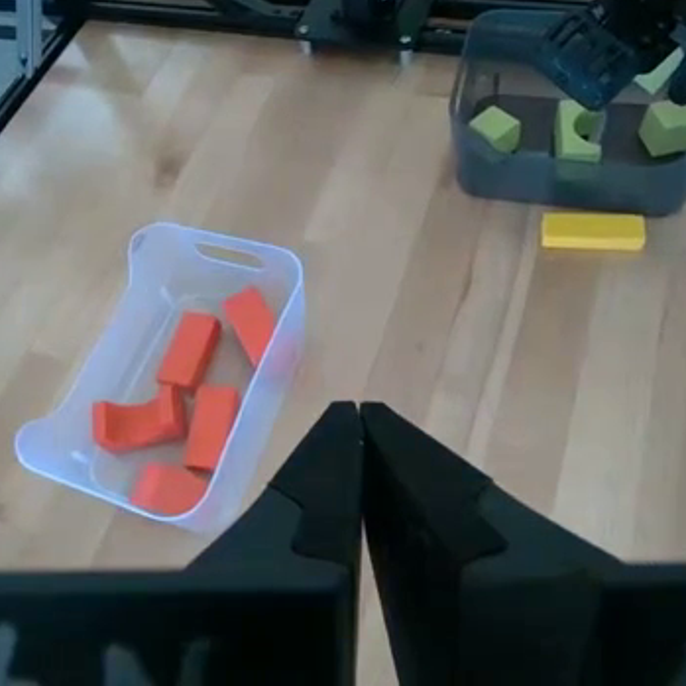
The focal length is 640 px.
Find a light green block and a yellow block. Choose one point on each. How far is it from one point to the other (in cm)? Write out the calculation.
Light green block: at (494, 124), depth ≈ 52.5 cm
Yellow block: at (572, 230), depth ≈ 49.2 cm
Gap across the image ≈ 10.6 cm
Depth gap = 52.5 − 49.2 = 3.3 cm
Straight-line distance = √(gap across the image² + depth gap²) = √(10.6² + 3.3²) = 11.1 cm
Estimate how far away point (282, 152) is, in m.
0.599
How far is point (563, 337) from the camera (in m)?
0.462
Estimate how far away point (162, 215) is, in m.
0.586
